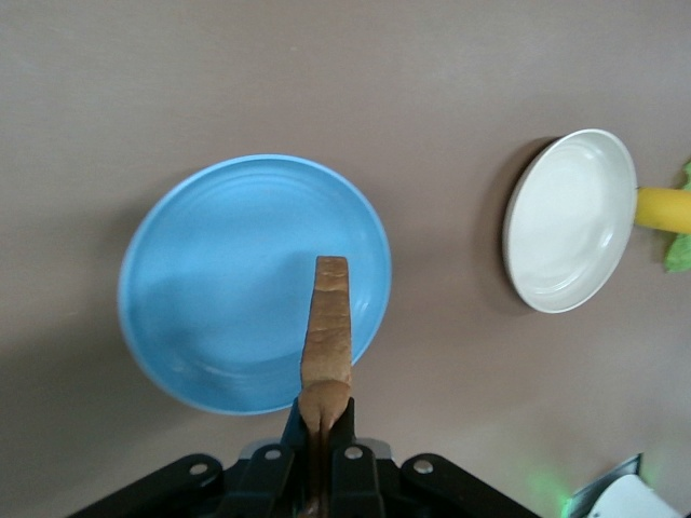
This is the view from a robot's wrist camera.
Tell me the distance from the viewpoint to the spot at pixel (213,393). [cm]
Approximately 31.6cm.
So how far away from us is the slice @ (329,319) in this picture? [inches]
Approximately 7.1in.
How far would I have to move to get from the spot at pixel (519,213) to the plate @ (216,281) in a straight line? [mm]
Approximately 300mm.
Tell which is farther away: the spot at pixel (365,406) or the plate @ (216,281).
The spot at pixel (365,406).
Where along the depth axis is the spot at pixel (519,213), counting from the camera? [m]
Approximately 0.421m.
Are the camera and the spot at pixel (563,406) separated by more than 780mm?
No.
